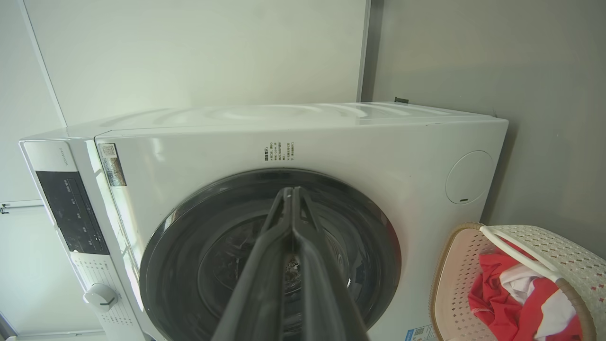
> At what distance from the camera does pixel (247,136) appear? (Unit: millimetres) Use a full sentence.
The range from the camera to pixel (247,136) is 369 millimetres.
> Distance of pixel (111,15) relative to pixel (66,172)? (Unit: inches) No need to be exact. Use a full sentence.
The direct distance between pixel (66,172) and pixel (111,15) works out to 26 inches.
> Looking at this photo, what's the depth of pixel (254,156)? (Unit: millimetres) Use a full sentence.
Along the camera's viewing axis, pixel (254,156) is 380 millimetres out.
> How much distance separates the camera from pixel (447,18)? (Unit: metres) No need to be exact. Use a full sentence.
From where the picture was taken, pixel (447,18) is about 0.59 metres away.
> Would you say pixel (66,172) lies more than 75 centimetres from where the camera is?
no
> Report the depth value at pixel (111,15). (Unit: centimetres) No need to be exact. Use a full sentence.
Pixel (111,15) sits 71 centimetres from the camera.
